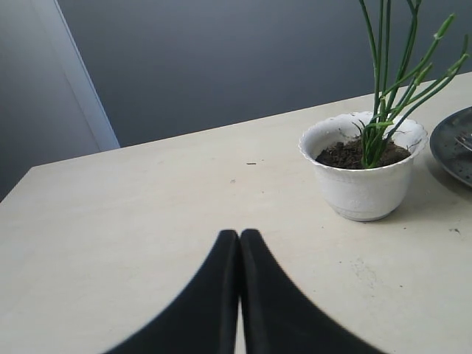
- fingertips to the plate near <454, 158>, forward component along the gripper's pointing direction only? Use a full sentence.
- The forward offset of the plate near <454, 158> from the gripper's fingertips along the gripper's pointing direction is 32.7 cm.
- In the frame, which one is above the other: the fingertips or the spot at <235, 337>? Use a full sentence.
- The fingertips appear above the spot at <235, 337> in the frame.
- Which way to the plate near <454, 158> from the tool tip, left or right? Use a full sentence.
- Horizontally, the plate near <454, 158> is offset from the gripper to the right.
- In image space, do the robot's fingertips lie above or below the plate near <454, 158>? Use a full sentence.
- The robot's fingertips appear below the plate near <454, 158> in the photo.
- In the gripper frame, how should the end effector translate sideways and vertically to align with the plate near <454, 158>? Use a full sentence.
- It's 27.2 cm right and 8.5 cm down in the gripper's frame.
